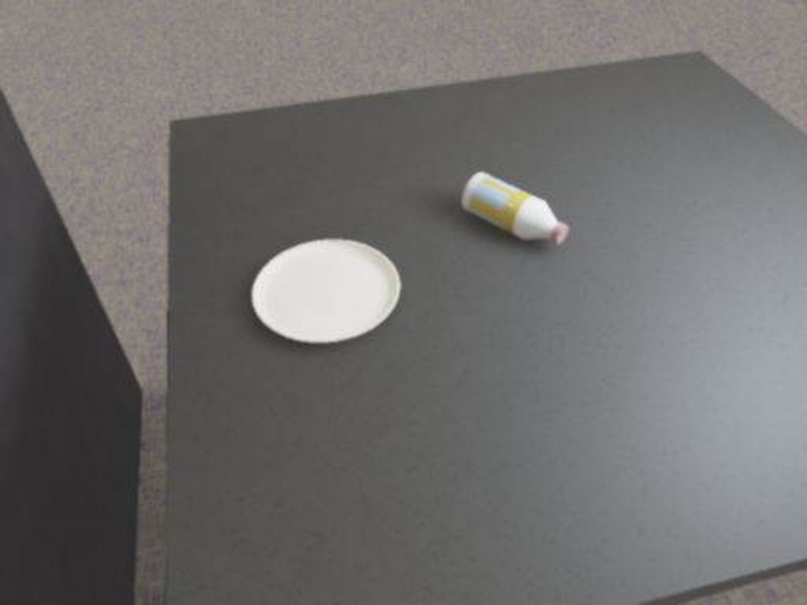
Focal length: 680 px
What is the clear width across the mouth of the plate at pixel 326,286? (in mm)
209 millimeters

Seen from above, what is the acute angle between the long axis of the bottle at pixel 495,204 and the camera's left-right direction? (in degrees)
43 deg

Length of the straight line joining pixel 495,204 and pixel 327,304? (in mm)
313 millimeters

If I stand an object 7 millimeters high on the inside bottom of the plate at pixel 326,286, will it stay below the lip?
yes

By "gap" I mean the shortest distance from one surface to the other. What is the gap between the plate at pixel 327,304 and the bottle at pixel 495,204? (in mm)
172 millimeters

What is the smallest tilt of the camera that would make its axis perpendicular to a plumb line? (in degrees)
45 deg

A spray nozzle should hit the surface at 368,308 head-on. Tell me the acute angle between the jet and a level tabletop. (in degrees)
90 deg

